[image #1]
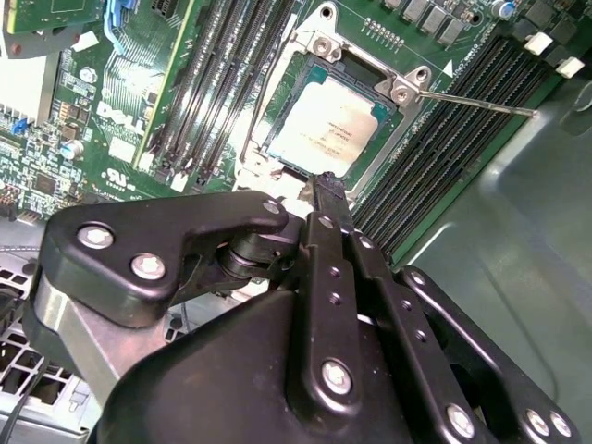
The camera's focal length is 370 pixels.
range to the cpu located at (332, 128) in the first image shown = 19.0 centimetres
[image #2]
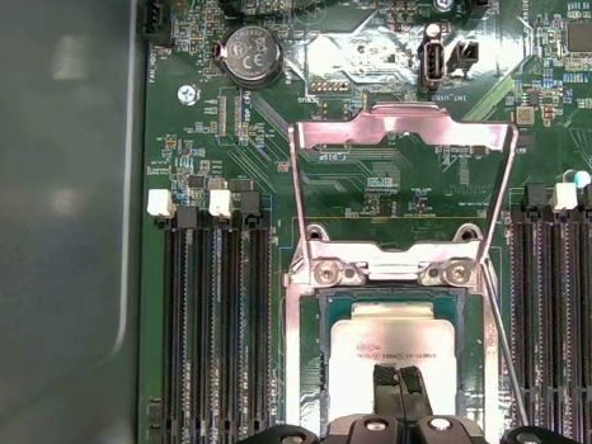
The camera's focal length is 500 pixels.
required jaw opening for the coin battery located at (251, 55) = 2.2 centimetres
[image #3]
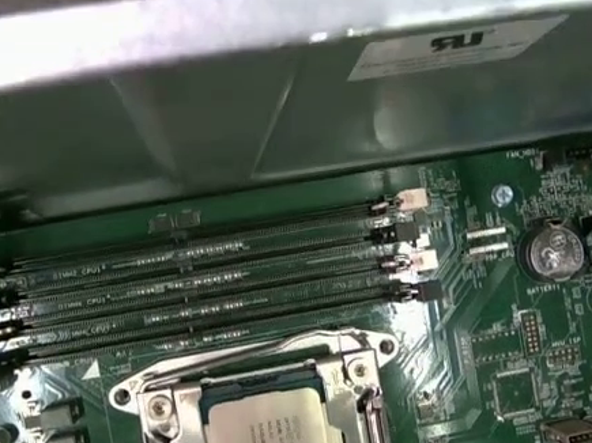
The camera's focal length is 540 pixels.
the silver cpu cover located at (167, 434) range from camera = 18.4 centimetres
